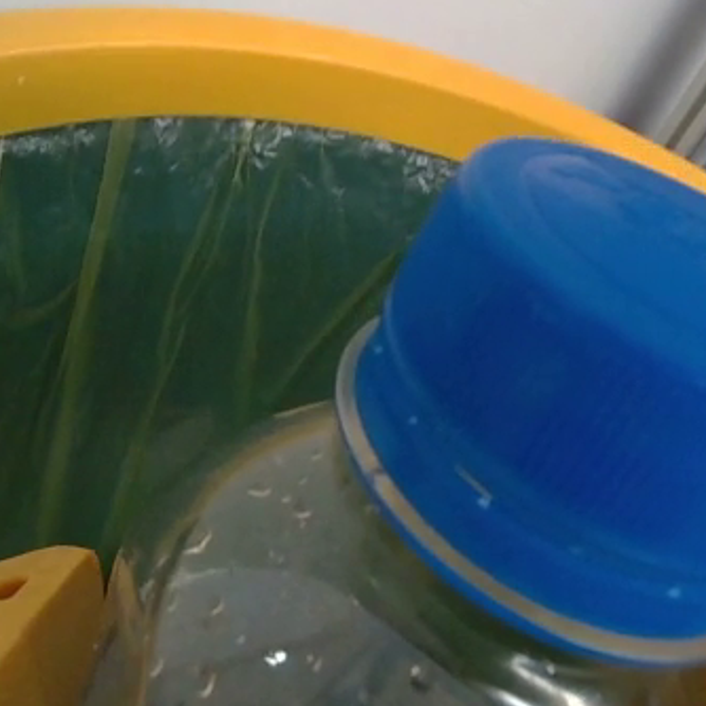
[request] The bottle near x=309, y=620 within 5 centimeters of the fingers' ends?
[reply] Yes
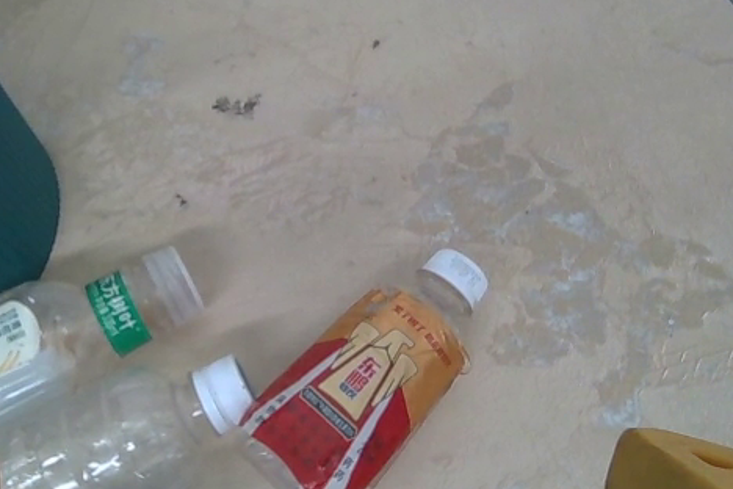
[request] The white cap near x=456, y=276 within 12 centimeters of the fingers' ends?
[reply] No
